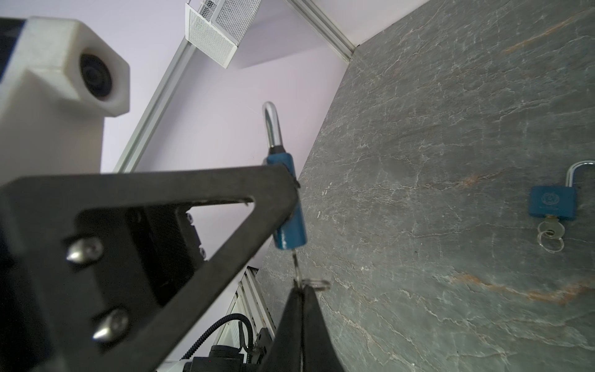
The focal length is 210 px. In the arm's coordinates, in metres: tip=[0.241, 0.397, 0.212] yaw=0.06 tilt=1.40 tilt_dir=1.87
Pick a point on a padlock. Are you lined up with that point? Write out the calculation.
Padlock: at (291, 222)
Where the gripper would land if it went straight down: (298, 298)
Gap right in the image ≈ 0.028 m, ignoring height (the point only appears left of the landing spot because of the viewpoint)
Gap up in the image ≈ 0.012 m
Image right, in the arm's axes = (cos(yaw), sin(yaw)) = (cos(0.06), sin(0.06)) = (0.998, 0.060)
Image up, in the arm's axes = (-sin(yaw), cos(yaw)) = (-0.060, 0.998)
Move = gap right * image right + gap up * image up = 0.028 * (0.998, 0.060) + 0.012 * (-0.060, 0.998) = (0.027, 0.014) m
Goal = tip + move = (0.241, 0.397) + (0.027, 0.014) = (0.268, 0.411) m
Length of the move = sqrt(0.027^2 + 0.014^2) = 0.030 m
Lined up (within 0.02 m)? 0.030 >= 0.02, so no
